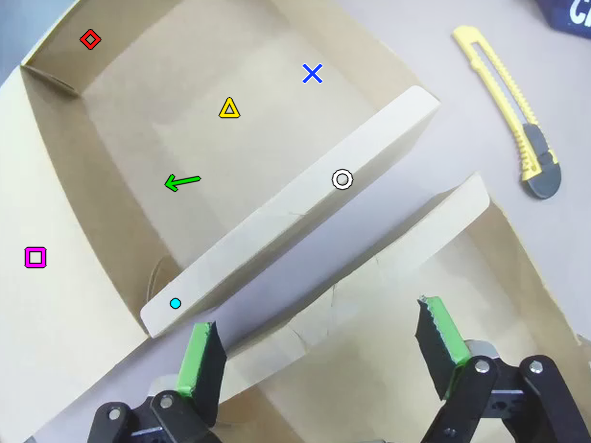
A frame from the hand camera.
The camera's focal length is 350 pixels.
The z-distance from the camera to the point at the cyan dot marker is 16 cm.
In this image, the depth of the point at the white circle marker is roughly 15 cm.
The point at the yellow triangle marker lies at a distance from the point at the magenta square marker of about 18 cm.
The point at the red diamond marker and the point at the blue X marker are 19 cm apart.
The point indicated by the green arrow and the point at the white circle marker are 16 cm apart.
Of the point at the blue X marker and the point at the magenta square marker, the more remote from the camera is the point at the blue X marker.
